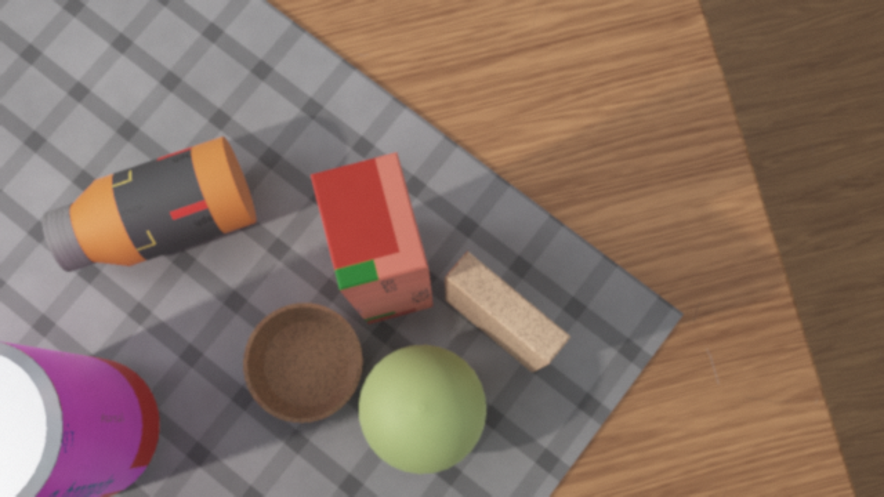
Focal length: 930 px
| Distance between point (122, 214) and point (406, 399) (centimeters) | 15 |
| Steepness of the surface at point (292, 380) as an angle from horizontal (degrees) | 0 |
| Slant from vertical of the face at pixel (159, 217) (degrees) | 61 |
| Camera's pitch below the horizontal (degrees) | 80 |
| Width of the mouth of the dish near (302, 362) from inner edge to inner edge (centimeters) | 5 |
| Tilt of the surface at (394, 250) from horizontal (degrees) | 0 |
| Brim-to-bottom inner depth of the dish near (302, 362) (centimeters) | 1 |
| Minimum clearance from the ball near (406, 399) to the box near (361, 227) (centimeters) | 2 |
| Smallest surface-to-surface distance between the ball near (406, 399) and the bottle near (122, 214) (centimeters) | 9 |
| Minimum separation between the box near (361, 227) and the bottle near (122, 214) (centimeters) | 4 |
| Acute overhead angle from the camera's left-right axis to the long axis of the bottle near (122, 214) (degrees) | 20 |
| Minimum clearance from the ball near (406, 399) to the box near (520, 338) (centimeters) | 2 |
